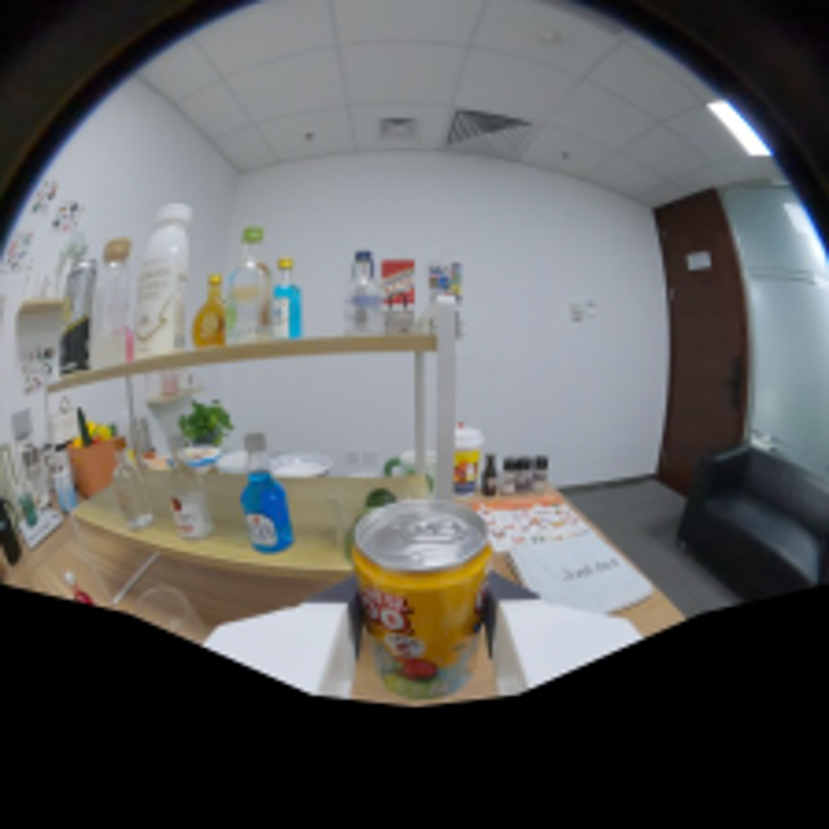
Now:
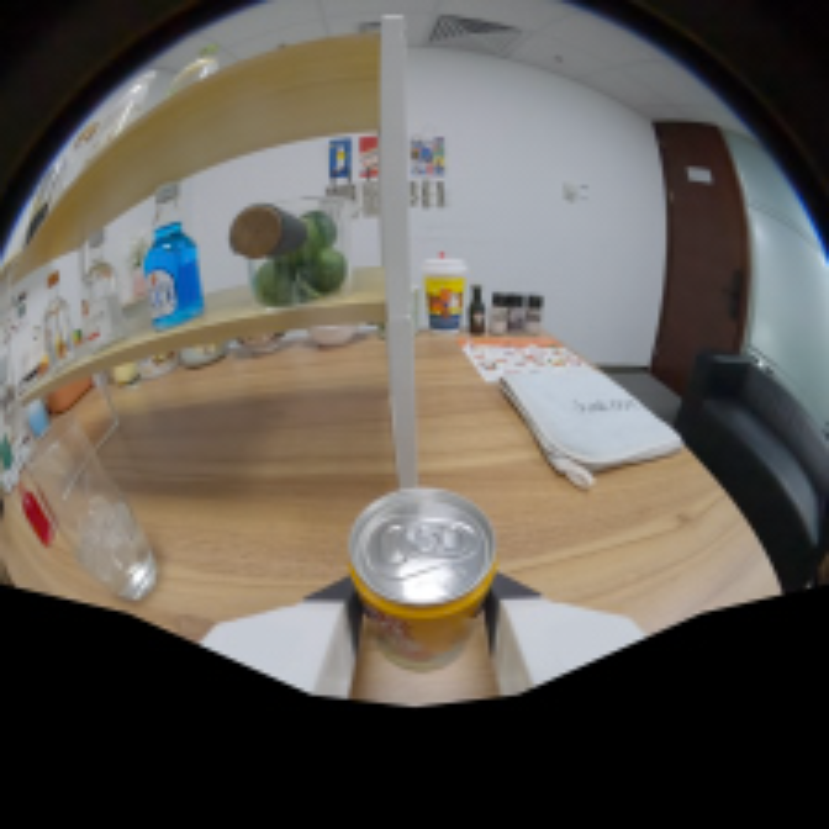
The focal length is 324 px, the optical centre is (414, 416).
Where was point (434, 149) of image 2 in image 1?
[451, 277]
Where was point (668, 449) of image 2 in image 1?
[640, 598]
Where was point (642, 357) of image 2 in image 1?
[648, 467]
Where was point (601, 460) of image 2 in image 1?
hidden
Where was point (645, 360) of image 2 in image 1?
[652, 469]
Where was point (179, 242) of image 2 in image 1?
[274, 493]
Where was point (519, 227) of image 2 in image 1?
[530, 356]
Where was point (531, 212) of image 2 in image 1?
[540, 340]
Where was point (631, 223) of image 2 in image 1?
[635, 335]
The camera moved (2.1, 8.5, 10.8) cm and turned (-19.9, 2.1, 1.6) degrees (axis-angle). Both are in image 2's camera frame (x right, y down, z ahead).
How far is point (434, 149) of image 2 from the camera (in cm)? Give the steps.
Match in image 1: (451, 277)
Lens distortion: too large to triangulate
Depth ≈ 141.2 cm
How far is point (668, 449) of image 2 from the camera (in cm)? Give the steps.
Match in image 1: (640, 598)
Lens distortion: too large to triangulate
Depth ≈ 27.1 cm
